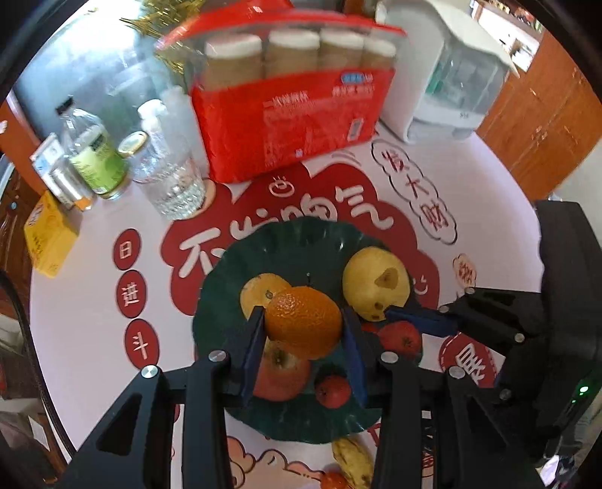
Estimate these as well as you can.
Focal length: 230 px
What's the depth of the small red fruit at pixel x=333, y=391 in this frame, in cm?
Estimated at 18.3 centimetres.
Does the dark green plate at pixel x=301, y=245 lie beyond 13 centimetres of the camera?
yep
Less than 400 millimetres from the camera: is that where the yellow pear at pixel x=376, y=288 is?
yep
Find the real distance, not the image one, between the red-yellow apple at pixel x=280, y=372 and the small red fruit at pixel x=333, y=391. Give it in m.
They're about 0.058 metres apart.
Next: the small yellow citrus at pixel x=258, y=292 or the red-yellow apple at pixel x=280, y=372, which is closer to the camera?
That's the red-yellow apple.
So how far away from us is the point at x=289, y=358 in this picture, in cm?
That's 17.4 centimetres.
